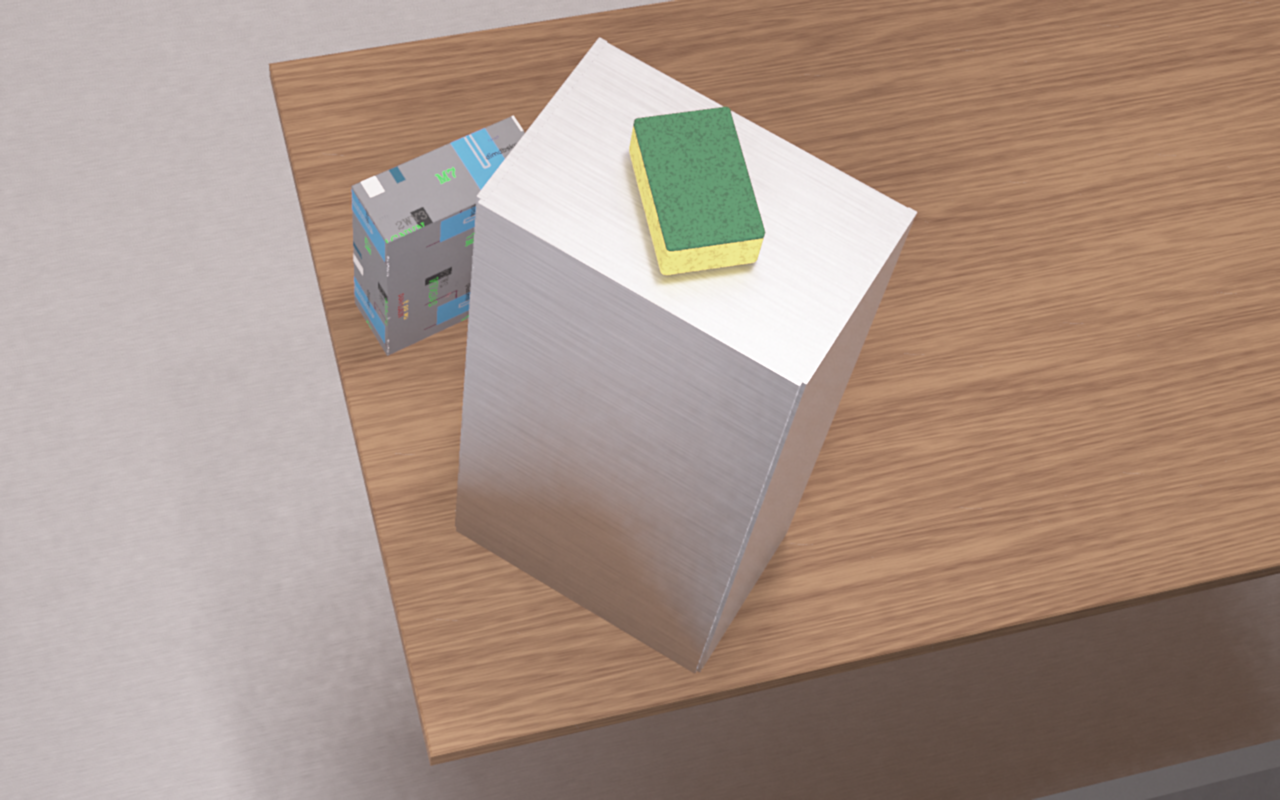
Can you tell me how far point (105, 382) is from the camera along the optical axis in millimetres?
2921

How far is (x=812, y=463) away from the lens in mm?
1879

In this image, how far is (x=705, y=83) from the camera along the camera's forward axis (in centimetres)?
226.7

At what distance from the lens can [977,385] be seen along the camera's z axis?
213.5 cm

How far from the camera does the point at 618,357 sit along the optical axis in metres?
1.573

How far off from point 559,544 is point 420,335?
0.297 m

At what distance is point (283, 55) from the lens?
3.190 m

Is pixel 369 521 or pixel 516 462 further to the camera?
pixel 369 521

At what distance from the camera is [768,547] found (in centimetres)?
192.7

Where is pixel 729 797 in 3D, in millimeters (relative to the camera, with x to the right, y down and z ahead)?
(113, 502, 2747)

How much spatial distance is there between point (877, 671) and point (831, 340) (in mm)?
1429

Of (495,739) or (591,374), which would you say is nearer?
(591,374)

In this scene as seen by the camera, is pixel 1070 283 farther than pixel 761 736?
No

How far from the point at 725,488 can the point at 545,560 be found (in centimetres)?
34.6

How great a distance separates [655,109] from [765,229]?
123 mm

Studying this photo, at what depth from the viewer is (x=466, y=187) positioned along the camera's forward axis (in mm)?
1931

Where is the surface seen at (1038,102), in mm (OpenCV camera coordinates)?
(421, -314, 2299)

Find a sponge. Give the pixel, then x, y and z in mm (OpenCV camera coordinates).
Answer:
(696, 190), at (39, -143, 1484)
